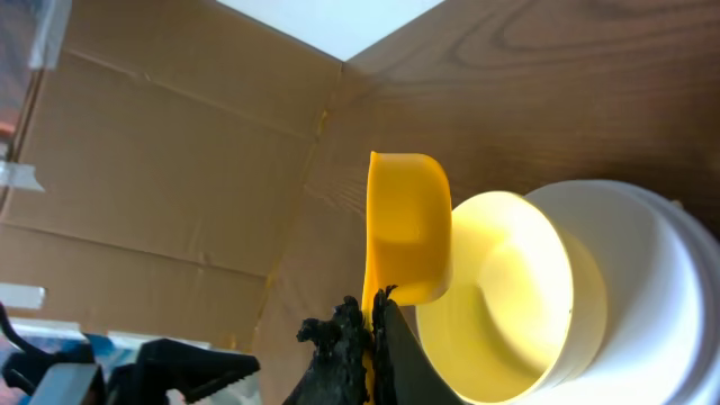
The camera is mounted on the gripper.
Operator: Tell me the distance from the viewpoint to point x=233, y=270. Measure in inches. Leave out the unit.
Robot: 36.2
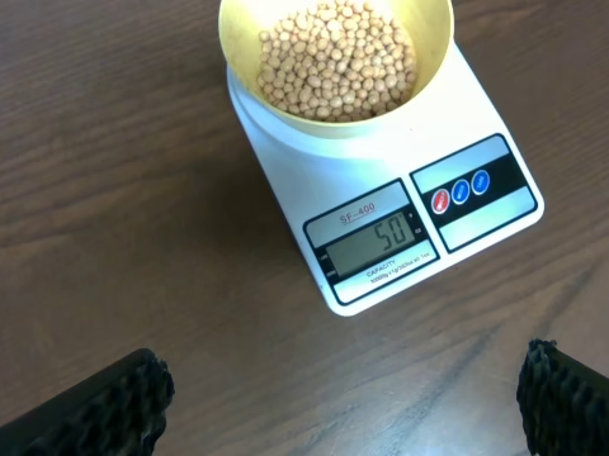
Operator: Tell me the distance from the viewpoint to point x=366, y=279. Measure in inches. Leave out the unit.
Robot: 9.5
